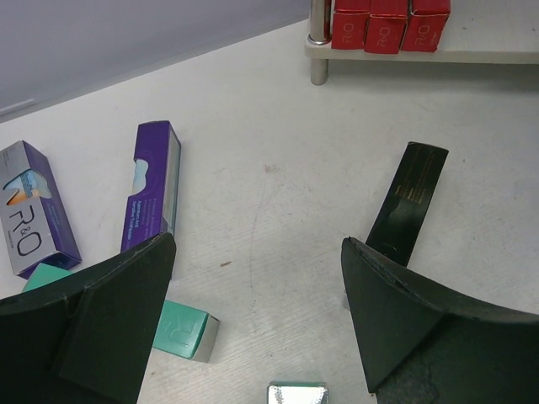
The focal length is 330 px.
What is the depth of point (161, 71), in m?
0.523
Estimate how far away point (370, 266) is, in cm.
10.9
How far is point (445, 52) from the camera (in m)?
0.388
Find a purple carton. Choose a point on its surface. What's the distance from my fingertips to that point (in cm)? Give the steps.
Where the fingertips would meet: pixel (256, 243), depth ≈ 14.9 cm
Purple carton: pixel (152, 202), depth ≈ 34.6 cm
Ahead = object depth - fingertip depth = 34.6 - 14.9 = 19.7 cm
Right of the fingertips ≈ -11.5 cm
Down from the fingertips ≈ -2.1 cm
Distance = sqrt(ahead^2 + right^2 + down^2) = sqrt(19.7^2 + (-11.5)^2 + (-2.1)^2) = 22.9 cm
